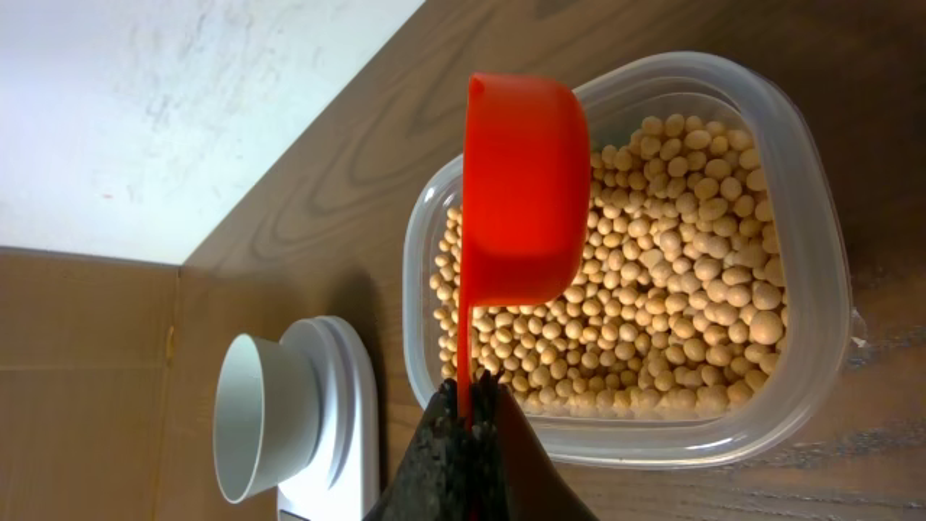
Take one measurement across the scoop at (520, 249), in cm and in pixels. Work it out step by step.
Physical size ≈ 2.7 cm
Opposite edges: (462, 248), (580, 252)
Size in pixels = √((580 − 462)² + (252 − 248)²) = 118 px
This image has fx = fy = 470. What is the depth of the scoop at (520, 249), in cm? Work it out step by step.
Distance from the camera = focal length × physical size ÷ size in pixels = 470 × 2.7 ÷ 118 = 10.8 cm
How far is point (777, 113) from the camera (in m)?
0.112
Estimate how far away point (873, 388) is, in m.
0.147
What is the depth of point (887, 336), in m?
0.146
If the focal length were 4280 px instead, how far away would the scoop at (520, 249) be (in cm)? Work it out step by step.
Distance from the camera = focal length × physical size ÷ size in pixels = 4280 × 2.7 ÷ 118 = 97.9 cm
